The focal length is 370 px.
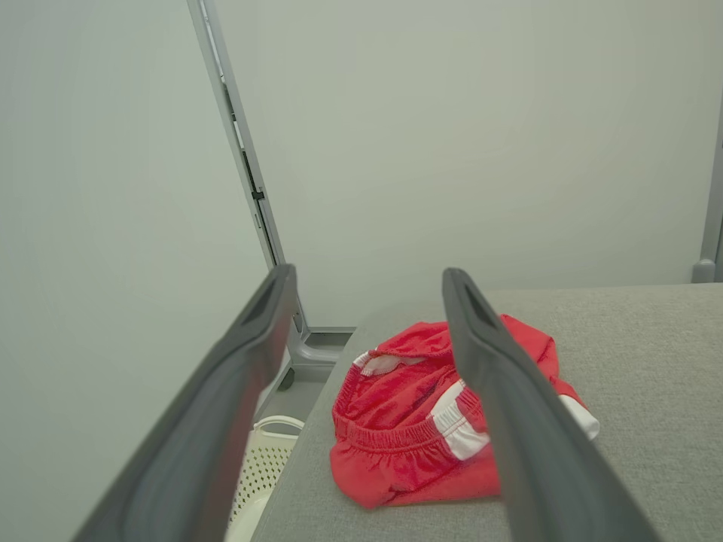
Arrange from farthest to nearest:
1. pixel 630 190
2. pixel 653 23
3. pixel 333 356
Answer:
pixel 333 356, pixel 630 190, pixel 653 23

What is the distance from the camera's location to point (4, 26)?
0.387m

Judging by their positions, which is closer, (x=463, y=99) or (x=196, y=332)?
(x=196, y=332)

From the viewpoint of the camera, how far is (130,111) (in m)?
0.547

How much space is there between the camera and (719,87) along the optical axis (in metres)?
0.627

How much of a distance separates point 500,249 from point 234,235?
59.4 cm

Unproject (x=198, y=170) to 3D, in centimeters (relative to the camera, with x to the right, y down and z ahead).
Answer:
(-30.6, -18.9, 67.9)

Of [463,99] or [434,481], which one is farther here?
[463,99]

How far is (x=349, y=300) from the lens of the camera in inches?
40.17

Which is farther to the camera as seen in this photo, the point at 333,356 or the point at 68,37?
the point at 333,356

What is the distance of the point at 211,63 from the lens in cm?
73.3

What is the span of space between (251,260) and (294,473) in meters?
0.545

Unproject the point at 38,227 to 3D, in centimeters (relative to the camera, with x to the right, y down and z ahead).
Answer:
(-38.6, -5.2, 42.2)

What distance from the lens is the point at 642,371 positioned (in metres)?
0.344

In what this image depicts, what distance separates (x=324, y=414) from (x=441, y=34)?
2.337 feet

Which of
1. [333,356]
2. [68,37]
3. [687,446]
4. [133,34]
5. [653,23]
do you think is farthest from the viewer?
[333,356]

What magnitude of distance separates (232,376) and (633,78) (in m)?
0.867

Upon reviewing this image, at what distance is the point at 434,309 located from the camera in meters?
0.531

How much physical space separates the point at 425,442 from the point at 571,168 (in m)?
0.680

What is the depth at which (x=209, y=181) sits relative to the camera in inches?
27.95

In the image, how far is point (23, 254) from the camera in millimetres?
405

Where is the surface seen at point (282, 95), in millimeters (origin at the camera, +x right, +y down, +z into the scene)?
(-181, -401, 823)

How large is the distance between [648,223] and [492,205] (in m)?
0.311
